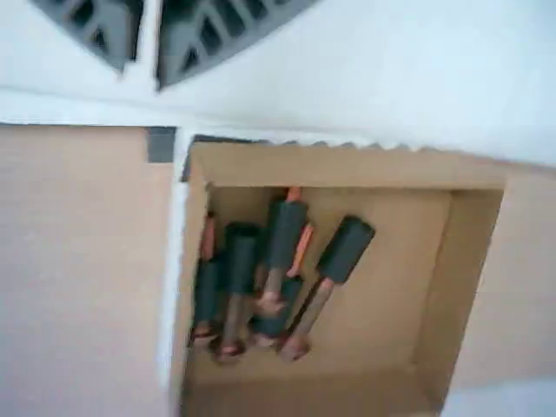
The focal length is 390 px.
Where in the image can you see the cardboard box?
(474, 260)

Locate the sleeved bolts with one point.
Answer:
(260, 268)

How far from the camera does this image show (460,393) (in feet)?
1.022
